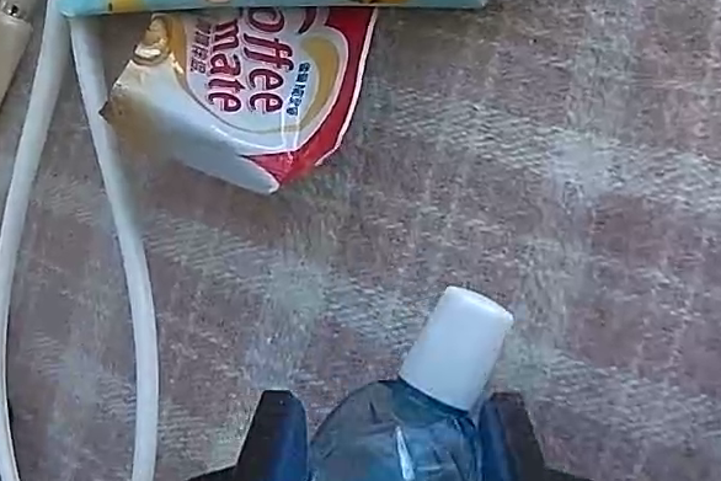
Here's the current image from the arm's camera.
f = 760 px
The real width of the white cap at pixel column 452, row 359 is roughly 1.3 cm.
